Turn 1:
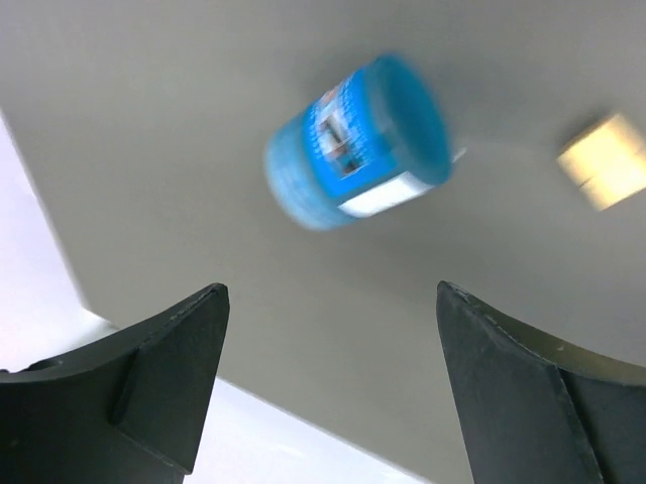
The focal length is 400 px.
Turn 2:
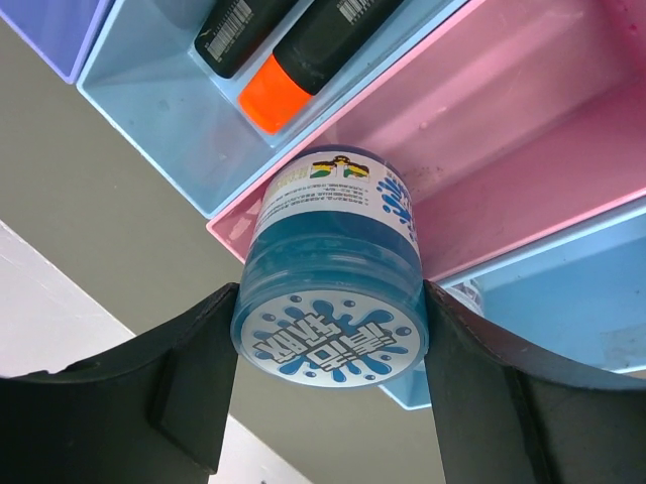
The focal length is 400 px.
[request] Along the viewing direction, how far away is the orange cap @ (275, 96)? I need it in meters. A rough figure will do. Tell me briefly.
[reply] Close to 0.19m.
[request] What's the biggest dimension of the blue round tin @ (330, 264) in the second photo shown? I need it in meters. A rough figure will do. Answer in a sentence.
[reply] It measures roughly 0.09m.
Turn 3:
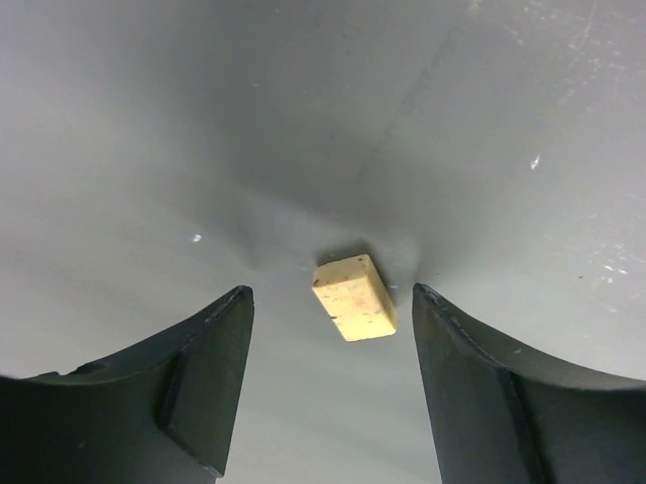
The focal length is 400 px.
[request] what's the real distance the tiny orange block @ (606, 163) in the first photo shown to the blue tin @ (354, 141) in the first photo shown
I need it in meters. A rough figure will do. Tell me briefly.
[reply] 0.11m or so.
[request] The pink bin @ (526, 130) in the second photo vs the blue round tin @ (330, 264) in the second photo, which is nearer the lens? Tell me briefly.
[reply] the blue round tin
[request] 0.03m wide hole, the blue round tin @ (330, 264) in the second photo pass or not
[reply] No.
